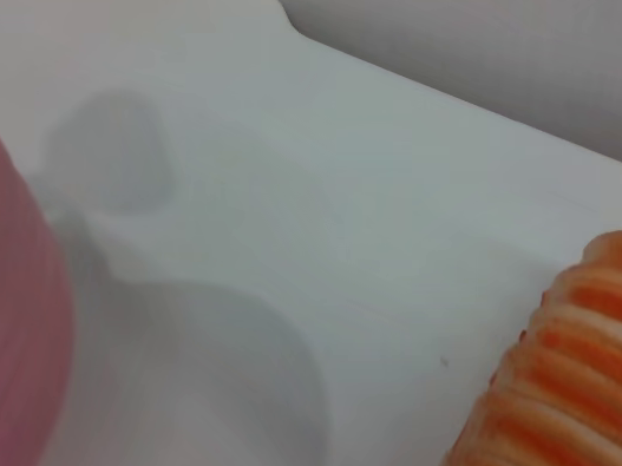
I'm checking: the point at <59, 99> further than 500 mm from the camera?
No

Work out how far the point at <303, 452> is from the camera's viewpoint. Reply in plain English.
The point at <303, 452> has a depth from the camera of 243 mm.

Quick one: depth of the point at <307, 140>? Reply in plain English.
The camera is separated from the point at <307, 140> by 354 mm.

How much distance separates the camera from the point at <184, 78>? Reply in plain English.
The point at <184, 78> is at a depth of 403 mm.

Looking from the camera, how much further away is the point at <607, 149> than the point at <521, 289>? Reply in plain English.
The depth gap between the point at <521, 289> and the farther point at <607, 149> is 82 mm.

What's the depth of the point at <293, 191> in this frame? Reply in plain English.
Relative to the camera, the point at <293, 191> sits at a depth of 331 mm.

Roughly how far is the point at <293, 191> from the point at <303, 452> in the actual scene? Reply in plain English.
The real-world distance between the point at <293, 191> and the point at <303, 452> is approximately 128 mm.

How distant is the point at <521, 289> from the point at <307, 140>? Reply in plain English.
The distance separating the point at <307, 140> and the point at <521, 289> is roughly 133 mm.

